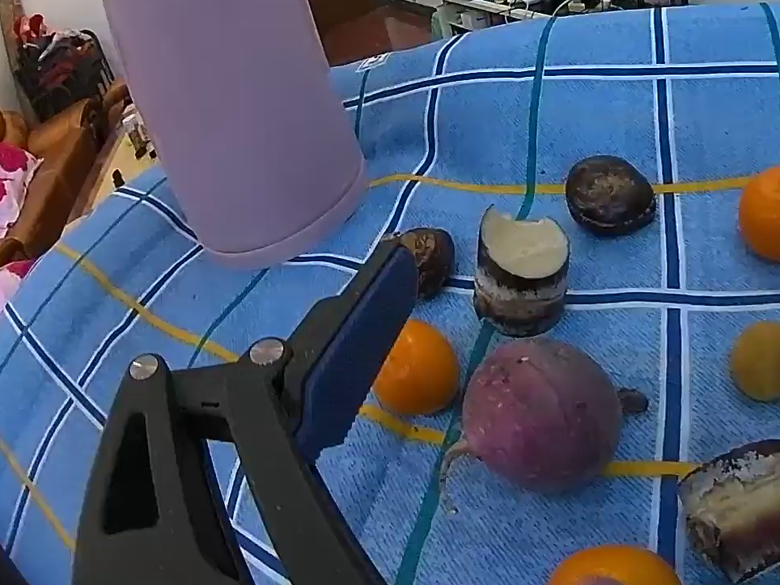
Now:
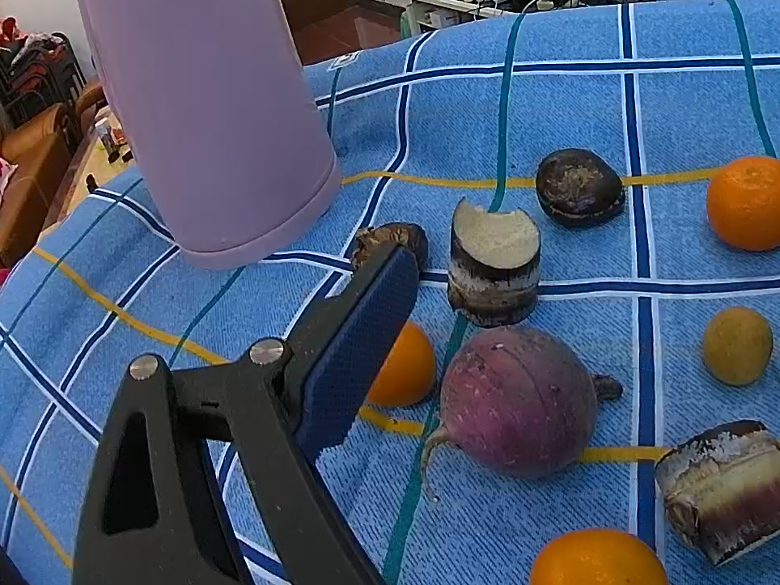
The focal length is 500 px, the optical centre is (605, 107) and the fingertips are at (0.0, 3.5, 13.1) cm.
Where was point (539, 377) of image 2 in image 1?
[563, 390]
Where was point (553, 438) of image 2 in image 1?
[576, 452]
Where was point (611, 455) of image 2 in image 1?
[634, 470]
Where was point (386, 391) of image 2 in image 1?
[406, 398]
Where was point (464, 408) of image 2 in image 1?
[485, 420]
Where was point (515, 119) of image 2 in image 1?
[545, 124]
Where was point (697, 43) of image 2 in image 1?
[729, 48]
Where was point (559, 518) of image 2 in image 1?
[579, 531]
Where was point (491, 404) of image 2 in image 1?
[514, 418]
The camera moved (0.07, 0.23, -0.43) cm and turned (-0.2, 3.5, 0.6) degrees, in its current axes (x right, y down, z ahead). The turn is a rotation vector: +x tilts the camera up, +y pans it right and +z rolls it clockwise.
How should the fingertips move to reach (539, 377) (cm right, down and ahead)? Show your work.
Match in image 1: (563, 390)
Lens distortion: too large to triangulate
Depth by eye ≈ 11.9 cm
Right of the camera ≈ -1.8 cm
Down from the camera ≈ 7.2 cm
Offset = (right, down, depth) - fingertips = (-1.8, 7.2, 11.9) - (0.0, 3.5, 13.1) = (-1.8, 3.7, -1.2) cm
Would the fingertips close on that exact spot? no
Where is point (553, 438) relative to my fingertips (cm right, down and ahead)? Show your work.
Match in image 1: (576, 452)
Lens distortion: too large to triangulate
Depth by eye ≈ 11.3 cm
Right of the camera ≈ -1.4 cm
Down from the camera ≈ 8.9 cm
Offset = (right, down, depth) - fingertips = (-1.4, 8.9, 11.3) - (0.0, 3.5, 13.1) = (-1.4, 5.4, -1.8) cm
Would the fingertips close on that exact spot? no
